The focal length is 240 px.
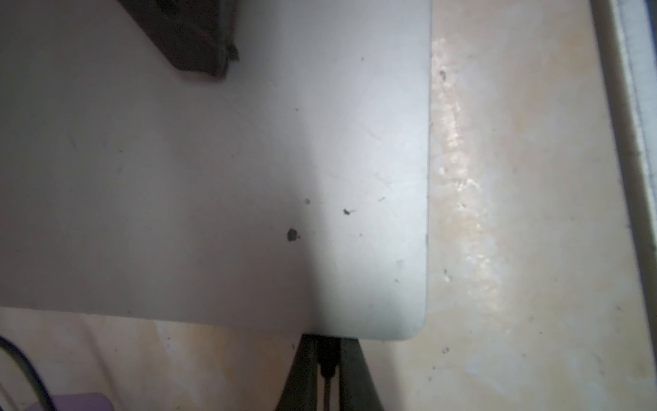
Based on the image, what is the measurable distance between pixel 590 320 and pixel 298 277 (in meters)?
0.10

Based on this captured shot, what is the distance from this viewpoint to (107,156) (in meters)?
0.09

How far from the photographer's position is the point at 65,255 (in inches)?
3.89

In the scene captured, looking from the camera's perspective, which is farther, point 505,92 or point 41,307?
point 41,307

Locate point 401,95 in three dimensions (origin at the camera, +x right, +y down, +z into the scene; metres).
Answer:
(0.023, -0.032, 0.075)

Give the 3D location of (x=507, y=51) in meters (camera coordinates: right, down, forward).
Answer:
(0.060, -0.048, 0.081)

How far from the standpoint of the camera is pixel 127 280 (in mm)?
95

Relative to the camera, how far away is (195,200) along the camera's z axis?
8.8 centimetres

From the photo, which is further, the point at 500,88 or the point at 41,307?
the point at 41,307

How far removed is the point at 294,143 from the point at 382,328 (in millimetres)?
65

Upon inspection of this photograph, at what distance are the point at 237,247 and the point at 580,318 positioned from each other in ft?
0.40

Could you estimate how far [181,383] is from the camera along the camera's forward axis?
0.356ft

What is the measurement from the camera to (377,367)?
0.10 metres

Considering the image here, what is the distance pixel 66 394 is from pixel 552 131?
237 mm

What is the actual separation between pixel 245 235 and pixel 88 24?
0.10m

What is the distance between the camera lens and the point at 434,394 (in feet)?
0.30

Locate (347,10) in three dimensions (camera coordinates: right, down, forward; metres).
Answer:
(0.006, -0.058, 0.076)

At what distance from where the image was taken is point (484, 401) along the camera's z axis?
90 mm

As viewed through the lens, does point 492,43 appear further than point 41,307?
No

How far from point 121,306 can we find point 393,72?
0.431 feet

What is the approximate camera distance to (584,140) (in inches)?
3.15
